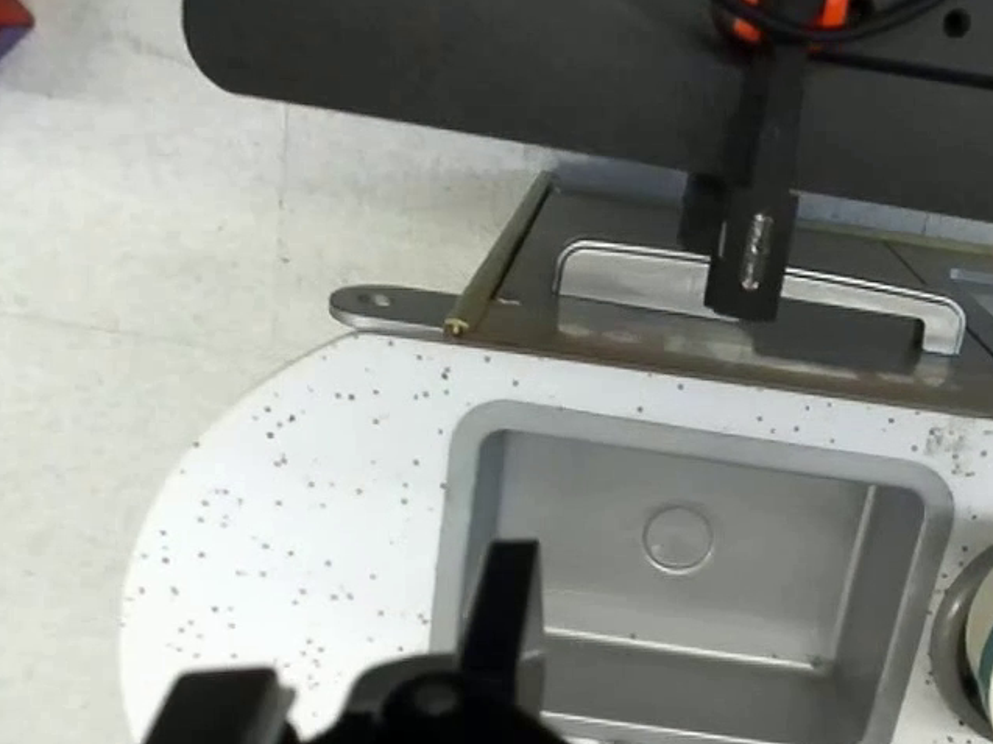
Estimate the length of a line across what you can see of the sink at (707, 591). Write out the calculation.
Physical size ~ 26.3 cm
Endpoints: (438, 549), (925, 626)
Size in the image = sqrt((925 - 438)**2 + (626 - 549)**2) = 493 px
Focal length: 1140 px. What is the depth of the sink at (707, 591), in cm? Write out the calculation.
Distance from the camera = focal length * physical size / size in the image = 1140 * 26.3 / 493 = 60.8 cm
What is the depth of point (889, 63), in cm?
33.8
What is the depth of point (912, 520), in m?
0.60
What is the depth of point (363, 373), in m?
0.58
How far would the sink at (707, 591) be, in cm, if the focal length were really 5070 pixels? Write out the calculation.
Distance from the camera = focal length * physical size / size in the image = 5070 * 26.3 / 493 = 270.5 cm
